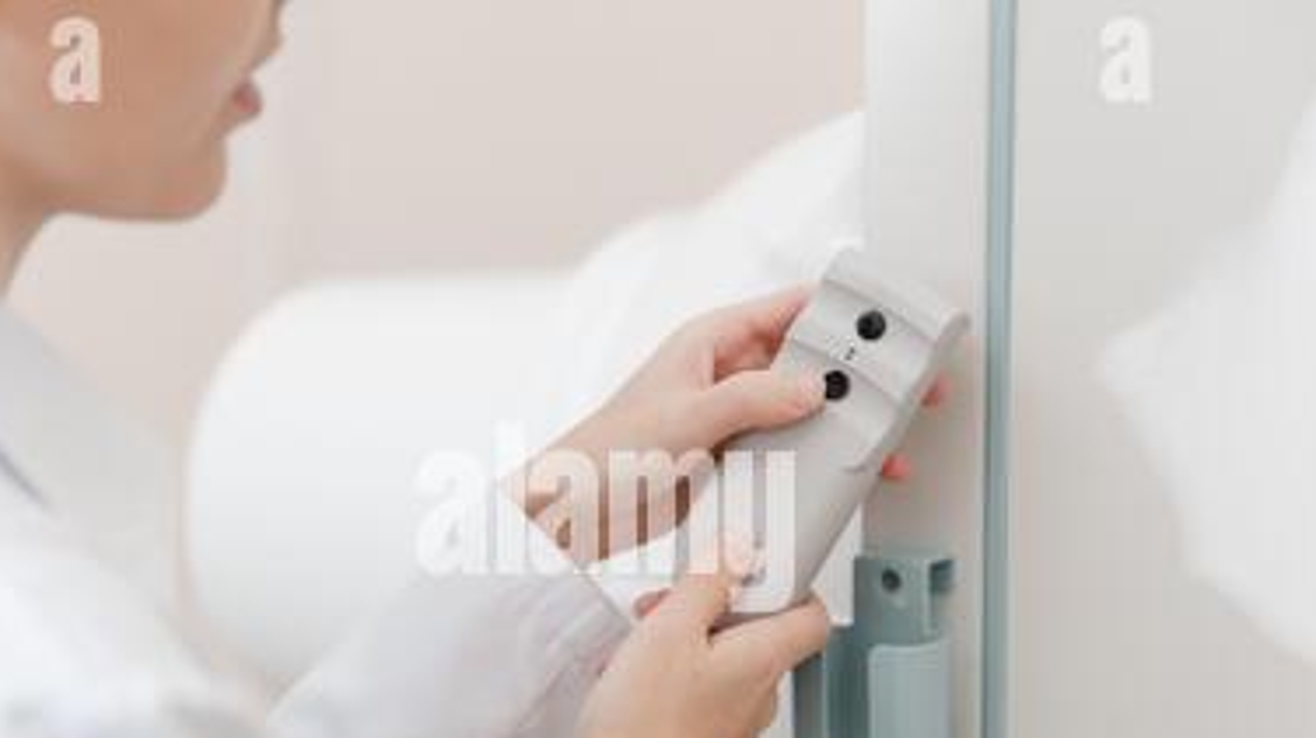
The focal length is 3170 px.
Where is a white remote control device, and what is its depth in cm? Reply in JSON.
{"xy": [848, 431], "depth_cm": 155.8}
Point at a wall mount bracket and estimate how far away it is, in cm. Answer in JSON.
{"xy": [883, 694], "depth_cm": 157.0}
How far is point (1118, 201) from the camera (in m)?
1.499
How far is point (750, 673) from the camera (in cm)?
154.9
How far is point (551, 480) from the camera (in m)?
1.698
